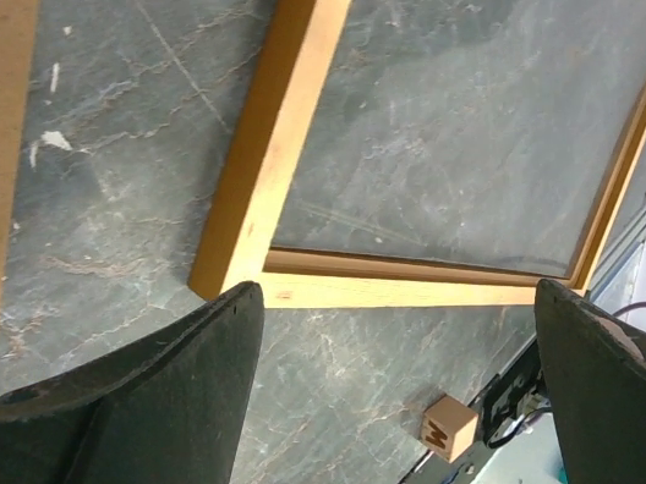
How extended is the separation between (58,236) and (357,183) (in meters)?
0.13

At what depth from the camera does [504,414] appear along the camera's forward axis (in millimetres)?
482

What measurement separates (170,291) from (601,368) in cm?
15.4

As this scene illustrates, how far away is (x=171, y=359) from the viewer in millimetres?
96

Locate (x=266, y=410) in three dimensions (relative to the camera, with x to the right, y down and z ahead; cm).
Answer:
(-2.6, 8.2, 26.6)

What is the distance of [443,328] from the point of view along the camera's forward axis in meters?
0.36

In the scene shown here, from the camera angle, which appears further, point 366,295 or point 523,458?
point 523,458

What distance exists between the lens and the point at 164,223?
19.2 cm

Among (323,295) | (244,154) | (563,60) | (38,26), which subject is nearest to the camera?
(38,26)

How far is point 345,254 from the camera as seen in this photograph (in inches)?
10.31

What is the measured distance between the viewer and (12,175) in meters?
0.15

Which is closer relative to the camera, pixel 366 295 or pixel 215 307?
pixel 215 307

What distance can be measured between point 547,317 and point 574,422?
0.092 ft

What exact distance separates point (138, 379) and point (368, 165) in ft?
0.59

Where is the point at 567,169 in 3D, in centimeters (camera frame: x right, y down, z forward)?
(20.3, -6.1, 41.5)

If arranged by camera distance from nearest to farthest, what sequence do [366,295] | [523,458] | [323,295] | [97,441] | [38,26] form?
[97,441]
[38,26]
[323,295]
[366,295]
[523,458]

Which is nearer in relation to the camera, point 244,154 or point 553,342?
point 553,342

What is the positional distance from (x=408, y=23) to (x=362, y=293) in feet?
0.41

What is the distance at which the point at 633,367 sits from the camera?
79 mm

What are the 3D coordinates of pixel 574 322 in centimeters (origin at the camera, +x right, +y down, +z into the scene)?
(5.3, 1.7, 10.6)

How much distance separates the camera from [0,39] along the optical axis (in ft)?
0.46

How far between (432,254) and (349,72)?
0.452ft

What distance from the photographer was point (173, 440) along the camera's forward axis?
0.313 ft
